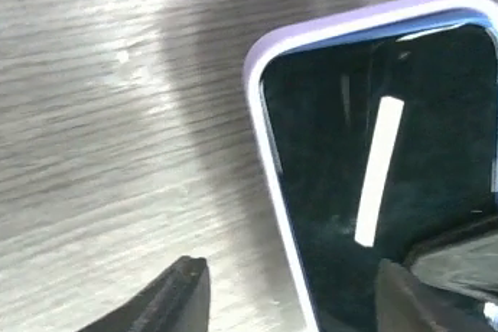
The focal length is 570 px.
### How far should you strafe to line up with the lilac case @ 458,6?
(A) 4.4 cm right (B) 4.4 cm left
(A)

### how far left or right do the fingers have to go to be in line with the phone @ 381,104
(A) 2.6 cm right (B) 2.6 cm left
(A)

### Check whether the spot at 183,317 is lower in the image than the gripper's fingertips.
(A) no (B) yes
(B)

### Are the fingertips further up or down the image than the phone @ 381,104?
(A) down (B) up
(A)

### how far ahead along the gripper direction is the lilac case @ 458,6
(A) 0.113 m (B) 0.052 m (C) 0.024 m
(B)

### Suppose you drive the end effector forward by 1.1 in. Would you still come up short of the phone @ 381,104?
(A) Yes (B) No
(A)

